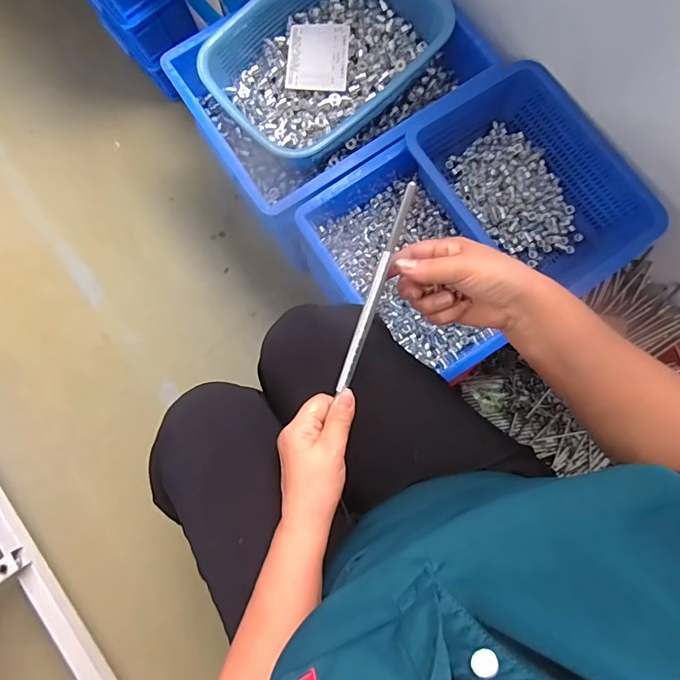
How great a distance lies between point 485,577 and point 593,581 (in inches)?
1.90

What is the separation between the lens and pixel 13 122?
3.183 feet

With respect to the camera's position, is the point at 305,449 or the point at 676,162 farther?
the point at 676,162

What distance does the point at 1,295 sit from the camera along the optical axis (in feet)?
2.99

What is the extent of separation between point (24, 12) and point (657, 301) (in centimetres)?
148.3

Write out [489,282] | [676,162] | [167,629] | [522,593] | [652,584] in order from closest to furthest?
[652,584]
[522,593]
[489,282]
[676,162]
[167,629]

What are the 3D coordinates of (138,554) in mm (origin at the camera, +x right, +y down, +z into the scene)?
(-403, 426, 904)

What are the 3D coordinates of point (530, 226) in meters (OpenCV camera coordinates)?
(0.282, -0.170, 0.659)

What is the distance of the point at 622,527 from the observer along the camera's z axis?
0.22 m

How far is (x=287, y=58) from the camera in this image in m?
0.65

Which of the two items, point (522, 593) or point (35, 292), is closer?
point (522, 593)

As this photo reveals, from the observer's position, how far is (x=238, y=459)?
464 mm

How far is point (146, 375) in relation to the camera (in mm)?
865

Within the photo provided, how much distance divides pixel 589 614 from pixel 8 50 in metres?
1.45

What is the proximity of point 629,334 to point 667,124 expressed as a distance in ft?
1.05

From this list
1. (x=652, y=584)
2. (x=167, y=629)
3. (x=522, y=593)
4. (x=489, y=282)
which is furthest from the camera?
(x=167, y=629)

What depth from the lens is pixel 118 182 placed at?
944mm

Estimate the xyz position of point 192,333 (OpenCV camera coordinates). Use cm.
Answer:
(-29.8, -1.6, 89.6)

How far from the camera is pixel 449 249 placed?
0.40m

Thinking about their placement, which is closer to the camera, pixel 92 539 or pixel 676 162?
pixel 676 162

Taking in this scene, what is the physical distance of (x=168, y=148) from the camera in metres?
0.95

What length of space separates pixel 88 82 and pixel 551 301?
1.12 meters

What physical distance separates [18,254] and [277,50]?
2.247ft
